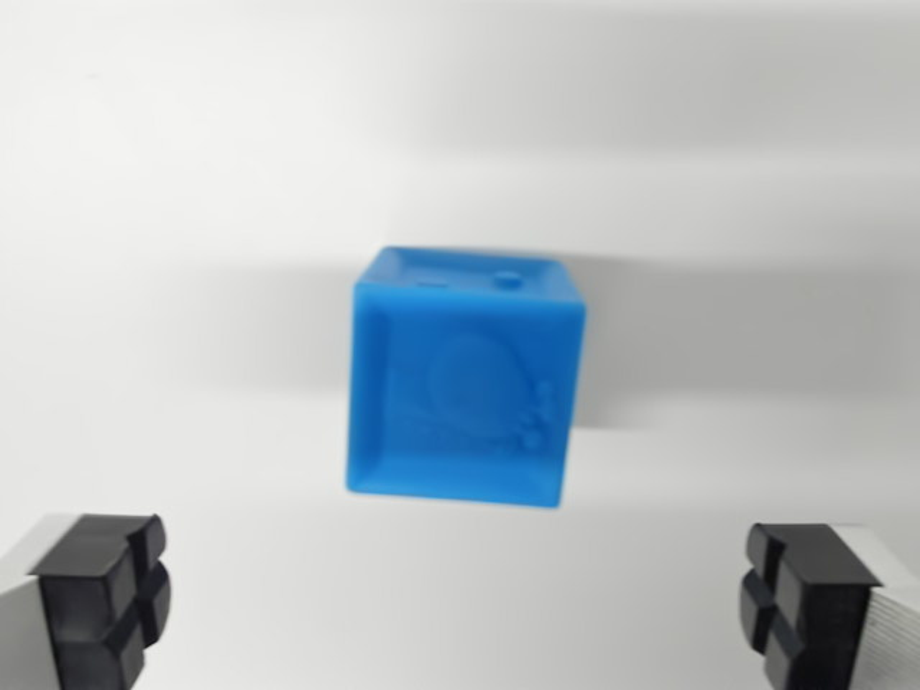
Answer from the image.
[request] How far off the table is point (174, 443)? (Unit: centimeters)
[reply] Its height is 0.0cm.
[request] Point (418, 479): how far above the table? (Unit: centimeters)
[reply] Its height is 5.3cm.
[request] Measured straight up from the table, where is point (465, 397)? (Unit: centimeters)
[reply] It's 5.2cm up.
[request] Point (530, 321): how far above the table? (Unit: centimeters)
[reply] Its height is 5.1cm.
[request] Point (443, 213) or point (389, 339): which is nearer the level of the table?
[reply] It's point (443, 213).
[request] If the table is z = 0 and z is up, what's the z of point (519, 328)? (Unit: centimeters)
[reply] Its height is 5.2cm.
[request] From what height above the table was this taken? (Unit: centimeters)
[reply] It's 21.2cm up.
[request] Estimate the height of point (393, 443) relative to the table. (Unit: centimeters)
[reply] Its height is 5.2cm.
